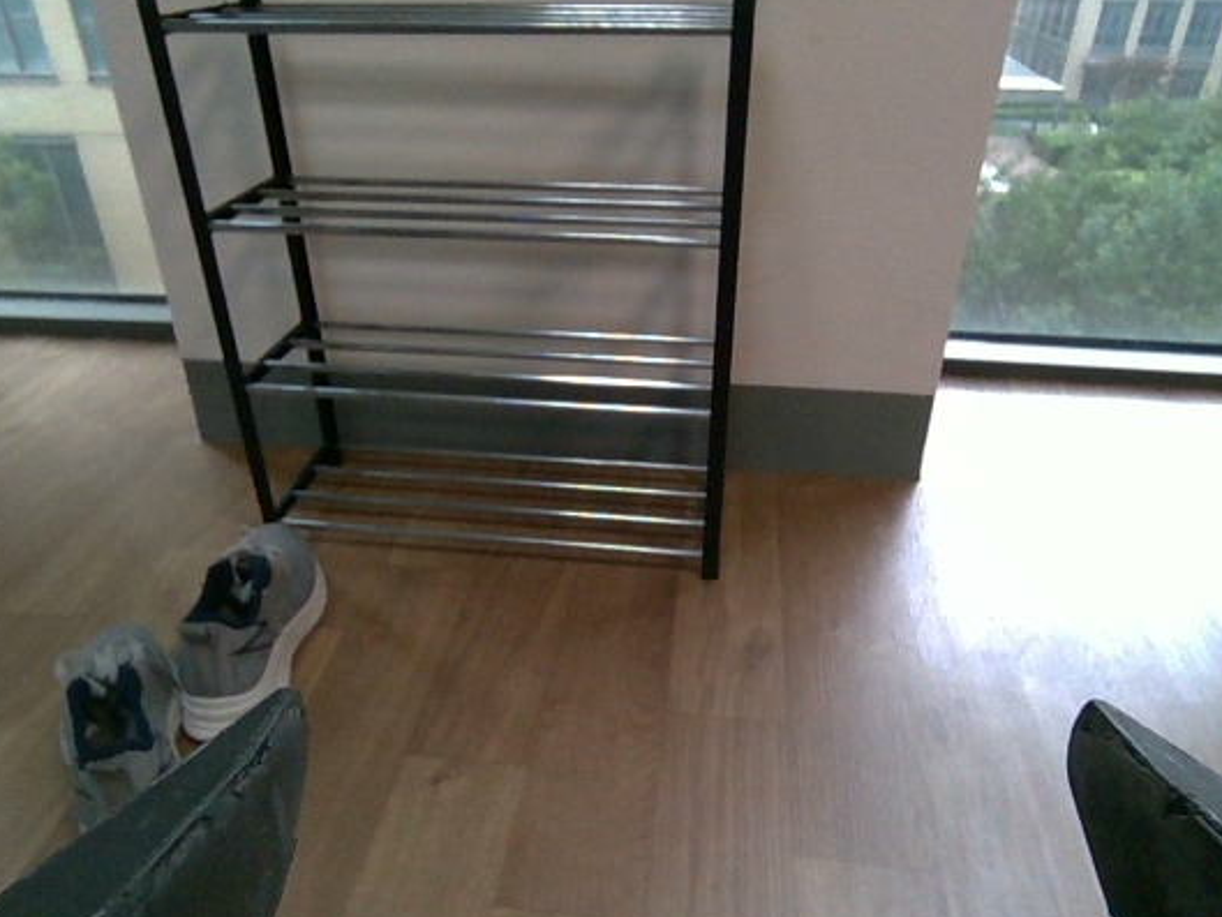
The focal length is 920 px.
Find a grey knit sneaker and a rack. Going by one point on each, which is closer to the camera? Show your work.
Grey knit sneaker: pixel (262, 599), depth ≈ 77.8 cm
Rack: pixel (555, 495), depth ≈ 108.1 cm
Compare the depths: 77.8 < 108.1
Answer: grey knit sneaker
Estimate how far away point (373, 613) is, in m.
0.89
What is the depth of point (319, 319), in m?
1.08
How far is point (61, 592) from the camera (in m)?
0.90
